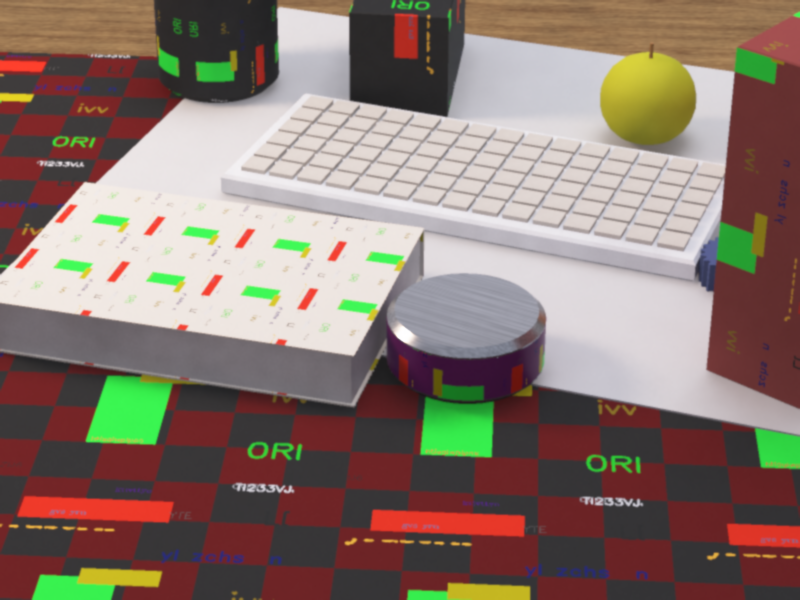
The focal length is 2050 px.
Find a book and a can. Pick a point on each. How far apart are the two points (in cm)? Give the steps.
Book: pixel (210, 292), depth ≈ 110.9 cm
Can: pixel (466, 338), depth ≈ 106.3 cm
Difference in the image plane ≈ 13.9 cm
Depth difference = 110.9 - 106.3 = 4.6 cm
Total distance = √(difference in the image plane² + depth difference²) = √(13.9² + 4.6²) = 14.6 cm
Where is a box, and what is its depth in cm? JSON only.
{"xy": [406, 53], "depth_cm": 134.8}
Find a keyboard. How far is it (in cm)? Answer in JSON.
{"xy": [487, 184], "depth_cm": 125.8}
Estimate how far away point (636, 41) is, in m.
3.063
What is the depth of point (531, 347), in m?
1.070
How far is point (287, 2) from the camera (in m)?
3.188
